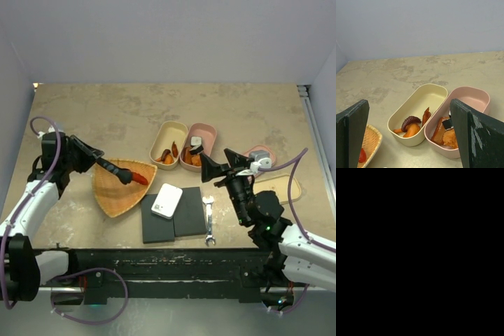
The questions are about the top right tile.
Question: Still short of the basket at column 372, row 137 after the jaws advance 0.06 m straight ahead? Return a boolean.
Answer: True

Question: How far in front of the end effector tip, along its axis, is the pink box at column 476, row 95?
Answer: ~0.190 m

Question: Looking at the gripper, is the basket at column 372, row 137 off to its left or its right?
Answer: Left

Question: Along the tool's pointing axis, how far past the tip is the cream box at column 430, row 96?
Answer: ~0.231 m

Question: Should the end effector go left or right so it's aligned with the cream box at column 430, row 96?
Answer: Right

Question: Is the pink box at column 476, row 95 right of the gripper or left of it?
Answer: Right

